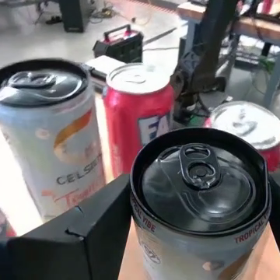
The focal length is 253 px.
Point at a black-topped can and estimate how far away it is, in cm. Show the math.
Position in the image: (197, 191)
Edges: (131, 203), (271, 203)
Apparent span = 271 − 131 = 140 px
True span ≈ 4.9 cm
Depth = focal length × true span / apparent span = 253 × 4.9 / 140 = 8.9 cm
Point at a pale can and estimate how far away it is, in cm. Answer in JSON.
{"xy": [42, 131], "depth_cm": 13.2}
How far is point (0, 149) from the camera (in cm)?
50.3
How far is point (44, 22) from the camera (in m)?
3.44
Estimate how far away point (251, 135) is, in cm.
17.3
